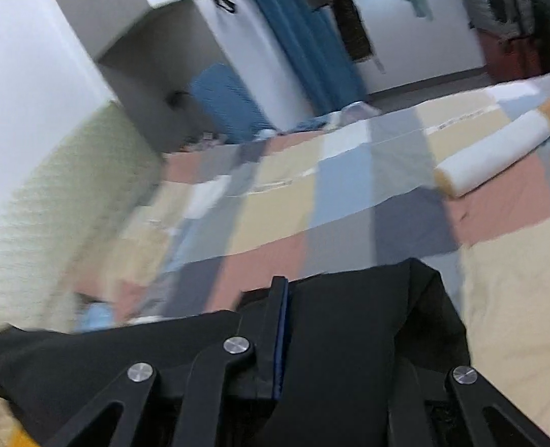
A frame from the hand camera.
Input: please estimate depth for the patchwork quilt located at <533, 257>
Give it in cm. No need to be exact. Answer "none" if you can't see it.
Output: 37 centimeters.
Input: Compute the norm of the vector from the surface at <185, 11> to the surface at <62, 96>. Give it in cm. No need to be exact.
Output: 74 centimeters.
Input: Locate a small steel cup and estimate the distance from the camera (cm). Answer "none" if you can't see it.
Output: none
